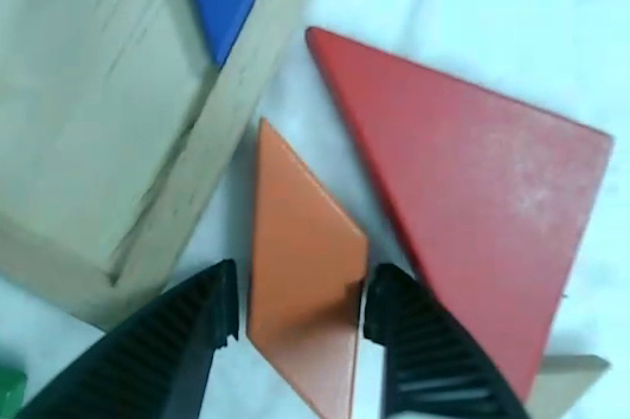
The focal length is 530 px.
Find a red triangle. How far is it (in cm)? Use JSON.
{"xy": [464, 186], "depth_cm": 11.7}
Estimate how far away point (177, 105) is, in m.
0.120
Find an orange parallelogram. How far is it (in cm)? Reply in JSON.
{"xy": [303, 291], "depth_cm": 12.0}
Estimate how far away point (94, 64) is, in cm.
11.9
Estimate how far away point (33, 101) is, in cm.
12.0
